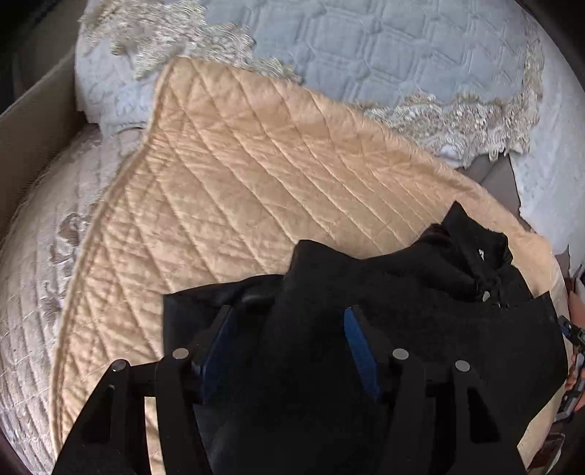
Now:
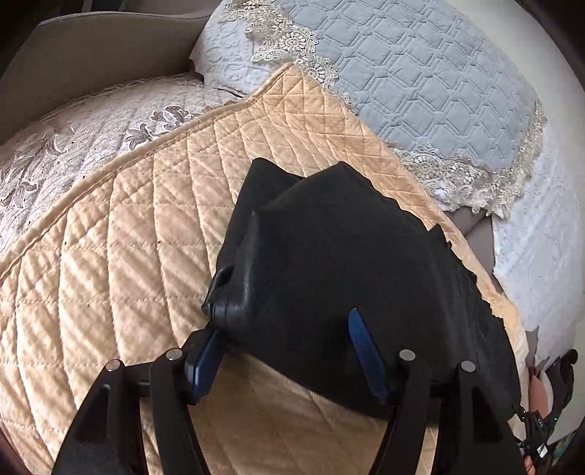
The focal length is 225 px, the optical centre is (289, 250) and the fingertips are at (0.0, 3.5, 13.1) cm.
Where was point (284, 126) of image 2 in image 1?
[204, 154]
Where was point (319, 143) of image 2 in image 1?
[262, 152]
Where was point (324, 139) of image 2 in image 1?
[268, 141]
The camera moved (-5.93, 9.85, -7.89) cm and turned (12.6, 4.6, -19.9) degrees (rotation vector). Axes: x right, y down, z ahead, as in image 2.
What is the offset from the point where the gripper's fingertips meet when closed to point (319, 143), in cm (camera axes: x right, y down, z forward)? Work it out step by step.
Match in image 1: (262, 152)
Lens distortion: too large to triangulate
Depth ≈ 29.1 cm
Right of the camera ≈ 4.3 cm
Down from the camera ≈ -15.2 cm
Offset = (right, down, depth) - fingertips = (4.3, -15.2, 29.1) - (0.0, 3.5, 13.1) = (4.3, -18.7, 16.0) cm
Between the fingers? no
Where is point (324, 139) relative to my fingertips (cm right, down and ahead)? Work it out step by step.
Match in image 1: (268, 141)
Lens distortion: too large to triangulate
Depth ≈ 29.7 cm
Right of the camera ≈ 5.2 cm
Down from the camera ≈ -16.3 cm
Offset = (right, down, depth) - fingertips = (5.2, -16.3, 29.7) - (0.0, 3.5, 13.1) = (5.2, -19.8, 16.6) cm
Between the fingers? no
